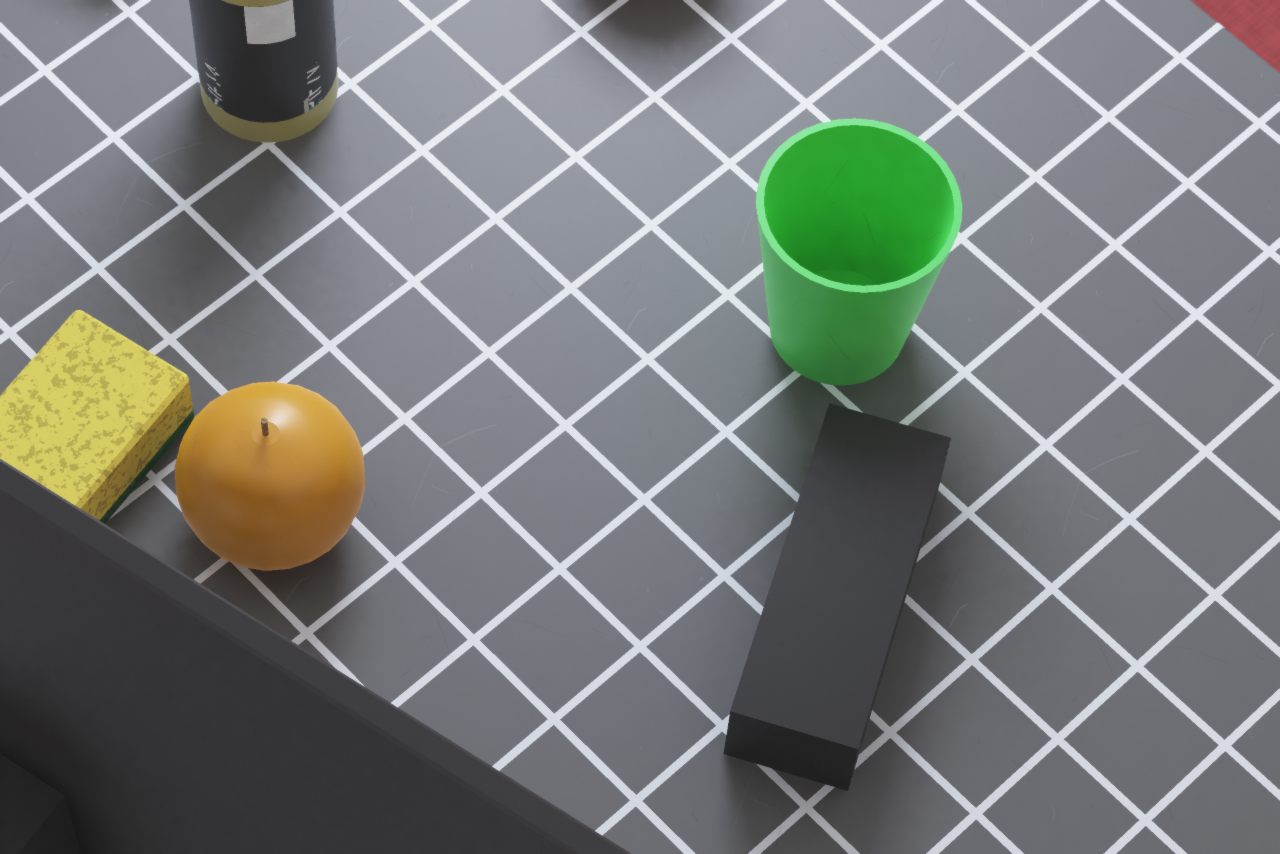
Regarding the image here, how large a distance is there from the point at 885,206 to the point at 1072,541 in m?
0.155

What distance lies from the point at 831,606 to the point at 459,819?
1.645ft

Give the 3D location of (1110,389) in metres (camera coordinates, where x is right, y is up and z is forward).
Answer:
(0.194, 0.015, 1.399)

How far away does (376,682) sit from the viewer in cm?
132.1

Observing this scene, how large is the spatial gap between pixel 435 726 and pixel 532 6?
0.345m

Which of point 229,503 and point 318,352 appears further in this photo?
point 318,352

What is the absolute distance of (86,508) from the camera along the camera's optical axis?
132.3 cm

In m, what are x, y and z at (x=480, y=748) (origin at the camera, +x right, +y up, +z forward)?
(-0.061, -0.124, 1.309)

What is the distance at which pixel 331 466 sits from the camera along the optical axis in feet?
4.265

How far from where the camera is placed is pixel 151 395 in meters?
1.342

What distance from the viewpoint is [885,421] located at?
134.1cm

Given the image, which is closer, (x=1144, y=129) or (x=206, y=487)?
(x=206, y=487)

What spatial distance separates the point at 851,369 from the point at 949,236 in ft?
0.277

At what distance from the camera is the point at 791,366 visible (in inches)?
54.98

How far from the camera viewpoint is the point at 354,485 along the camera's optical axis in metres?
1.311

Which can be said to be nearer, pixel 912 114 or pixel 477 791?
pixel 477 791

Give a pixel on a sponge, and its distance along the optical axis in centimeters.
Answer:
(92, 415), 133.6 centimeters

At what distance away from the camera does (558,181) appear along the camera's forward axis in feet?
4.717
